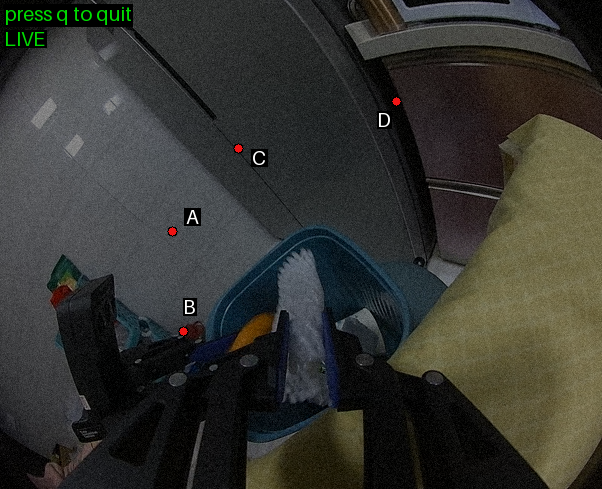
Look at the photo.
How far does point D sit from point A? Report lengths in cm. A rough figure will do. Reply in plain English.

Best guess: 109 cm.

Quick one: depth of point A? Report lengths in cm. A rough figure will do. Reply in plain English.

Looks like 103 cm.

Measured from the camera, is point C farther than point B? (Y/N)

N

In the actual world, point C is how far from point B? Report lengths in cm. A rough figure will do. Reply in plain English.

Roughly 104 cm.

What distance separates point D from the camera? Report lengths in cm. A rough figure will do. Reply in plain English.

It's about 41 cm away.

